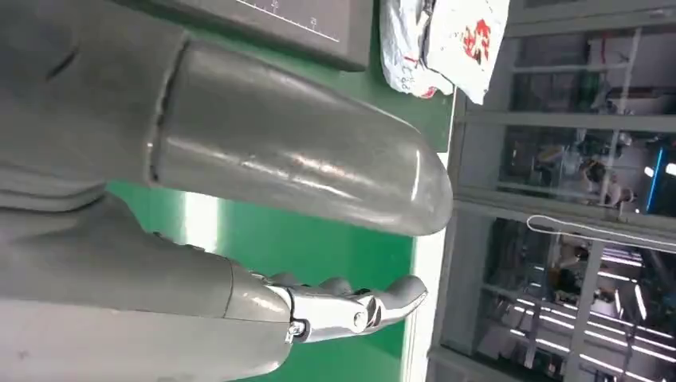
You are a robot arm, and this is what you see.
depth reading for point [269, 56] ... 0.306 m
